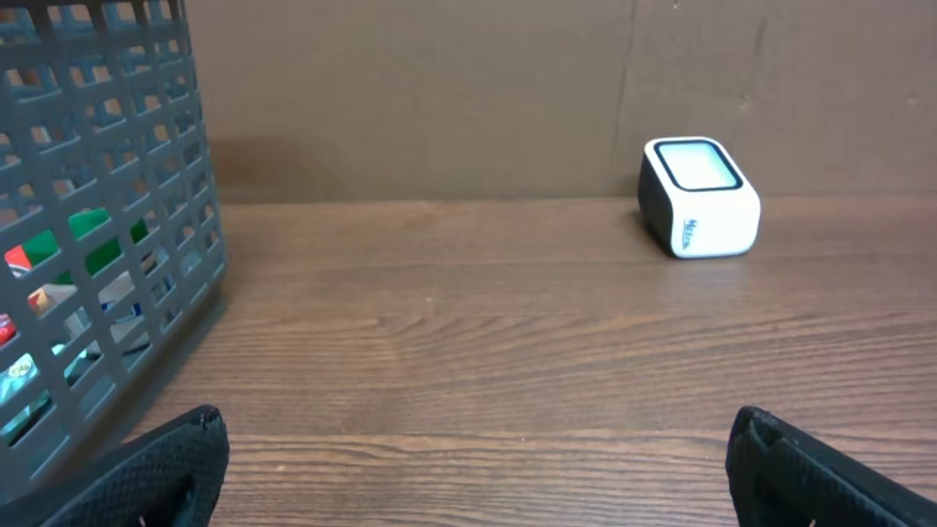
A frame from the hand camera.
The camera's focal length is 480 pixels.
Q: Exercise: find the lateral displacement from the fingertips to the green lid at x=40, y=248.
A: Left by 21.3 centimeters
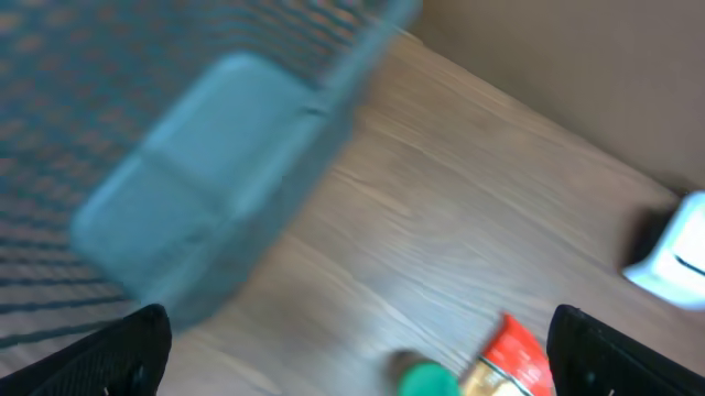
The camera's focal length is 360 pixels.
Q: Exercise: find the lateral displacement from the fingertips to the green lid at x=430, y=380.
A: Right by 7.9 centimeters
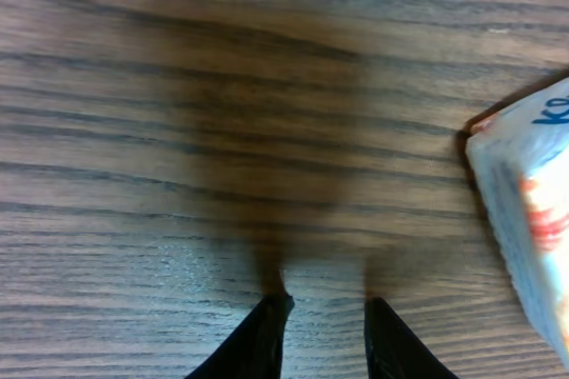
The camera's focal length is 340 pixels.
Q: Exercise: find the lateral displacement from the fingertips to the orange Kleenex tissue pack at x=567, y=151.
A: Right by 4.4 centimeters
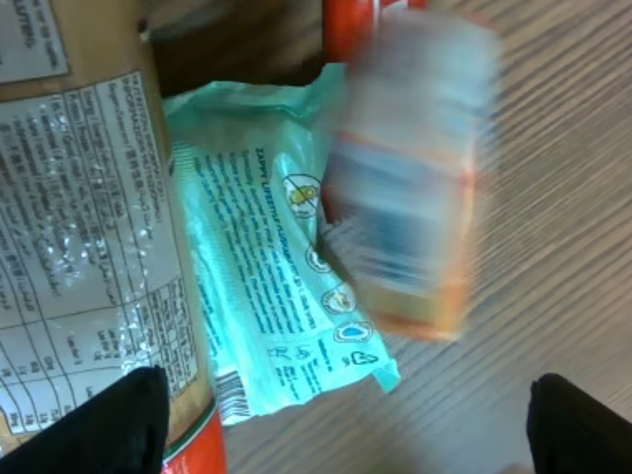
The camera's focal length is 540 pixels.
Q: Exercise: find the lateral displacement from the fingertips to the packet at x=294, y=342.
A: Left by 1.7 centimeters
